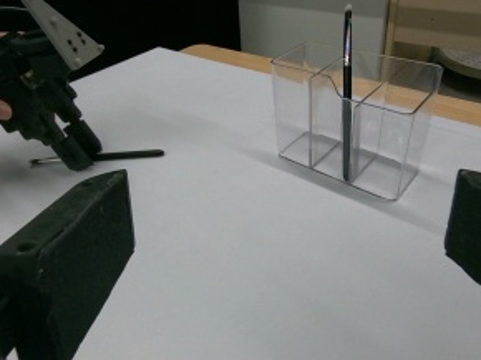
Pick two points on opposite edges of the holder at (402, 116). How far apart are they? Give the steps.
Real size ≈ 11.3 cm
Edges: (329, 174), (360, 52)
Size in the image = sqrt((360 - 329)^2 + (174 - 52)^2) = 126 px
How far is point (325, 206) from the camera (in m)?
0.308
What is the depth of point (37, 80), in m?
0.335
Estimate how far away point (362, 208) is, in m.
0.303
